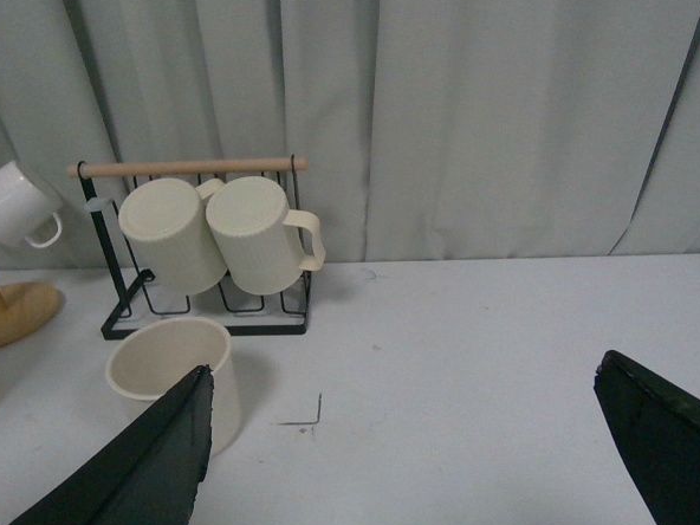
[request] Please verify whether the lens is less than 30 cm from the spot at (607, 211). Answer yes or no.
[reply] No.
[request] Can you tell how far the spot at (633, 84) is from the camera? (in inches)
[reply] 19.6
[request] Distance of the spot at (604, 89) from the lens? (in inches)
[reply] 19.8
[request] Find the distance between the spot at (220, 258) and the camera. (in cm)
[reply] 47.1
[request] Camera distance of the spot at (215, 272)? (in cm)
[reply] 47.5
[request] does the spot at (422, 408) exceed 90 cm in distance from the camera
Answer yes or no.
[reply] No.
